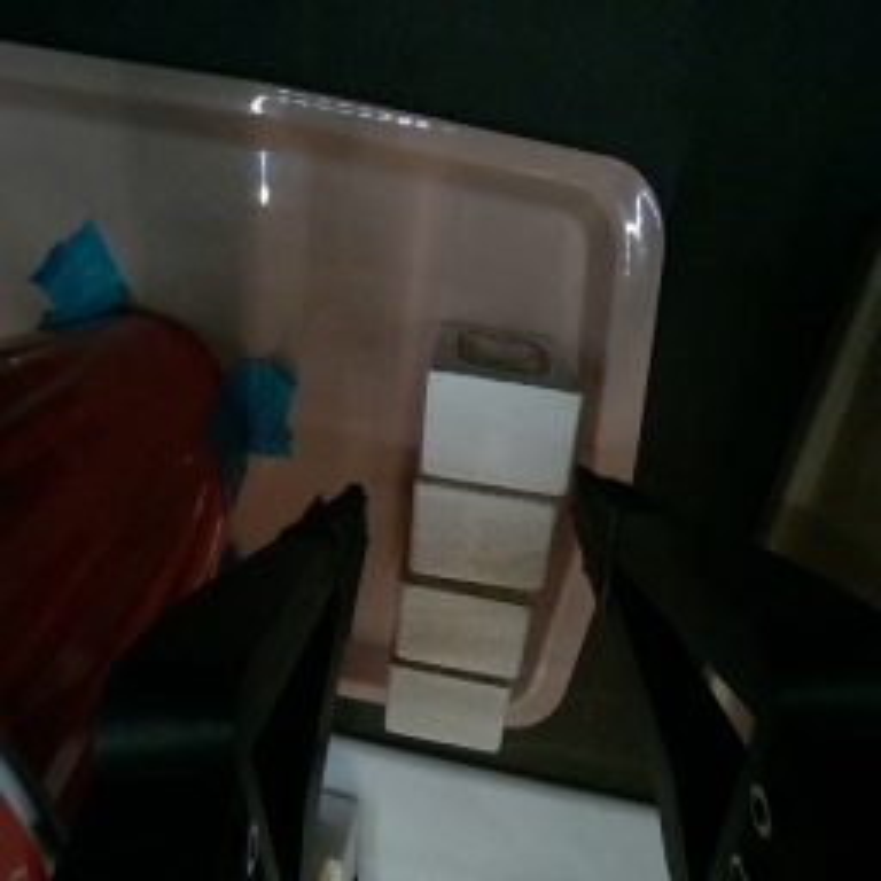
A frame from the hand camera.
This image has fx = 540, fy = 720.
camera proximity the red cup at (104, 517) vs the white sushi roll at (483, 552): red cup
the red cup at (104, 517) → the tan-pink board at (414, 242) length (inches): 4
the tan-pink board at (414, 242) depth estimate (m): 0.15
